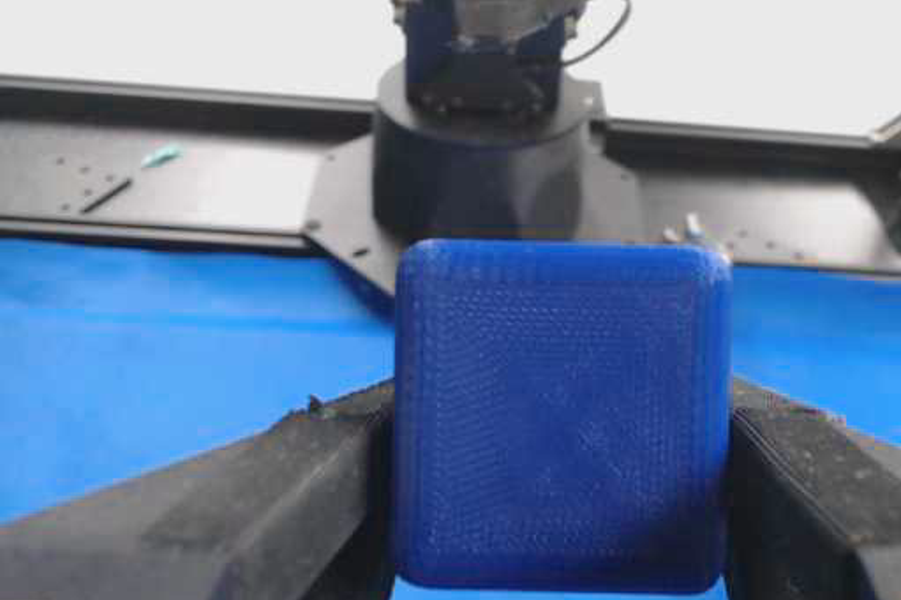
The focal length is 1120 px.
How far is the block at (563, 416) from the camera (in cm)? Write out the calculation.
True span ~ 3.9 cm
Opposite edges: (396, 413), (731, 420)
Apparent span = sqrt((731 - 396)**2 + (420 - 413)**2) = 335 px
Distance = focal length * true span / apparent span = 1120 * 3.9 / 335 = 13.0 cm
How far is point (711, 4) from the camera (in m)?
0.797
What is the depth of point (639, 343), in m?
0.127
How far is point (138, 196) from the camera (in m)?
0.707
